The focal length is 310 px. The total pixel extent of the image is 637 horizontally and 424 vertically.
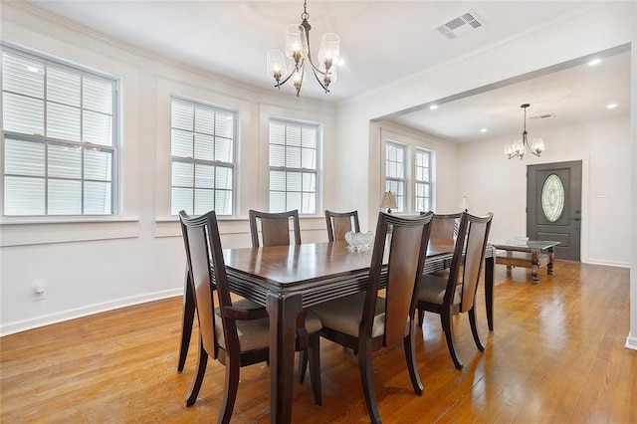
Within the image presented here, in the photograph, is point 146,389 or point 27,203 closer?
point 146,389

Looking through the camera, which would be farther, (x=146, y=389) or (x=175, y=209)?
(x=175, y=209)

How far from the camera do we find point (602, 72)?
3.74 m

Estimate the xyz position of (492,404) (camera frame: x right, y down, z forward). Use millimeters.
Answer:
(943, 1046, 1683)

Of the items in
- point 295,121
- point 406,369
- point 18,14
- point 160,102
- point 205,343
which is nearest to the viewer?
point 205,343

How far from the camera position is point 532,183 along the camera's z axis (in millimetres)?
6734

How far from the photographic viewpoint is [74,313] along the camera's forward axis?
9.65 ft

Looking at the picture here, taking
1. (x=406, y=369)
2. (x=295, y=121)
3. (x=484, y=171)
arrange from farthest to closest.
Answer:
(x=484, y=171), (x=295, y=121), (x=406, y=369)

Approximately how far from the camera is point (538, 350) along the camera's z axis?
232 cm

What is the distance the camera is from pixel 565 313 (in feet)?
10.3

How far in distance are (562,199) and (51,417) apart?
8.03 metres

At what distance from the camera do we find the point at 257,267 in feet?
5.39

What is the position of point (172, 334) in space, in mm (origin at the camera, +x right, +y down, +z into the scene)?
(-1214, 1024, 2580)

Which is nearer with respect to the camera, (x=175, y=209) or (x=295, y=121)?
(x=175, y=209)

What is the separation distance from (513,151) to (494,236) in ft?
8.58

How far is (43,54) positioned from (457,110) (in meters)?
5.48

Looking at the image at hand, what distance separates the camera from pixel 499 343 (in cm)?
245

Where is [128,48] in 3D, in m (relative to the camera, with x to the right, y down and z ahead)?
(-2.01, -1.74, 3.29)

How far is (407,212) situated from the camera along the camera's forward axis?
6.53 metres

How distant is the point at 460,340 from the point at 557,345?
711mm

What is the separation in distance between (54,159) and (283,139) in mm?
2743

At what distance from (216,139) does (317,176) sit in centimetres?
171

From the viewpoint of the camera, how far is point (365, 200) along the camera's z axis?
4.75m
